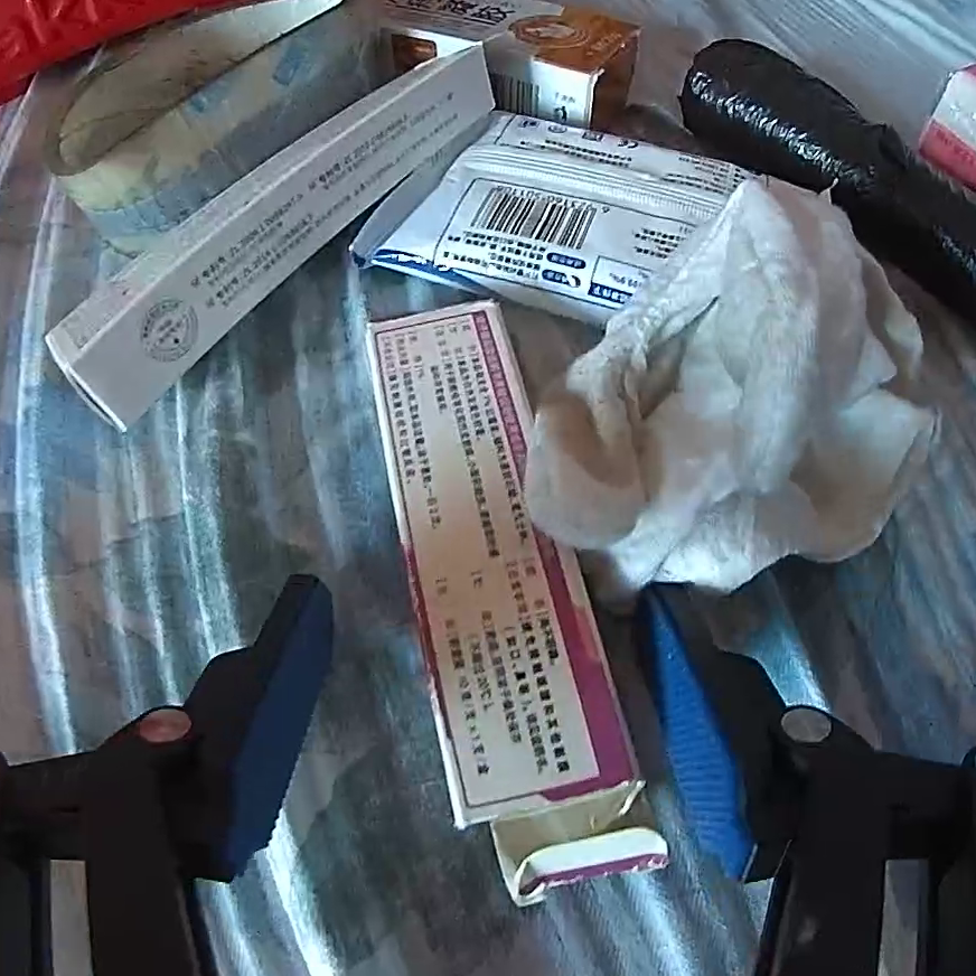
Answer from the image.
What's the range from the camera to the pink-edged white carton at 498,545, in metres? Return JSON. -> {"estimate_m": 0.113}
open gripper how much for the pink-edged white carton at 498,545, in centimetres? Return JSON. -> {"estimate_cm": 2.7}
